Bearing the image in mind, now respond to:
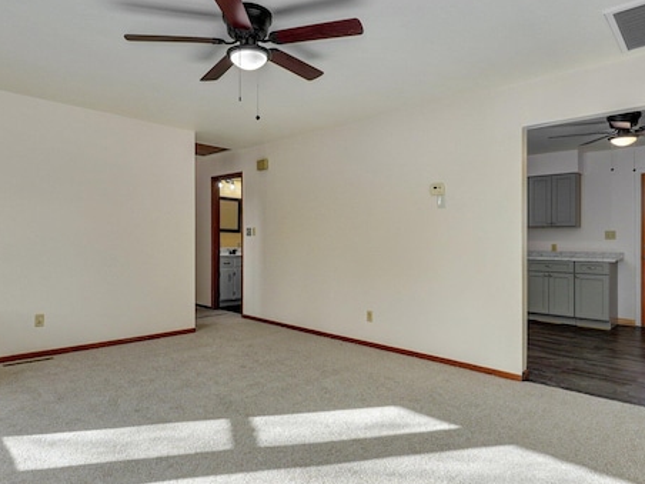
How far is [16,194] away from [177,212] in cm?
167

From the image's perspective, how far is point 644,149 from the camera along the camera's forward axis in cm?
597

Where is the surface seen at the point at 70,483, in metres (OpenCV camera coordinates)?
(-1.19, 1.13, 2.03)

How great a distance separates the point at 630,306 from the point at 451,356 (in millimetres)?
3611

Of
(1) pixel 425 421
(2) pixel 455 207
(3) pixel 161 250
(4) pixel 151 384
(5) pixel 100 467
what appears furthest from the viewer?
(3) pixel 161 250

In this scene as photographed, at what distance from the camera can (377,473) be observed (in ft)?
7.17

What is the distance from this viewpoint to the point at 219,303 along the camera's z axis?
7.26 meters

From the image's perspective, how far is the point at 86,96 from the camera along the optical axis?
4087 millimetres

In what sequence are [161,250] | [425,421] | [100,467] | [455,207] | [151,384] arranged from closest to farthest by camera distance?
[100,467]
[425,421]
[151,384]
[455,207]
[161,250]

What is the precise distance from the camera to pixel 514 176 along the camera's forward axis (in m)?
3.74

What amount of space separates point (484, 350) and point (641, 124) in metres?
3.18

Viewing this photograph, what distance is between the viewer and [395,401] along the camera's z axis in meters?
3.16

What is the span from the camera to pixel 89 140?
179 inches

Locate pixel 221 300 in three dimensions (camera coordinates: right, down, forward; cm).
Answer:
(-177, 103, 762)

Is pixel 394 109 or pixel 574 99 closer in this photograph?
pixel 574 99

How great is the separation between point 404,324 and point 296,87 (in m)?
2.55

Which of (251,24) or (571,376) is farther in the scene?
(571,376)

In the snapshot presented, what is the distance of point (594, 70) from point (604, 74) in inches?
3.2

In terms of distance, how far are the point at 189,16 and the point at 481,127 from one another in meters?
2.64

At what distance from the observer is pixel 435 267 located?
428 cm

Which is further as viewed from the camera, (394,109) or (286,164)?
(286,164)

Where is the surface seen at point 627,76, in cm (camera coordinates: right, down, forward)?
(222, -121, 324)

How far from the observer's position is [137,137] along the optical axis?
4.92m
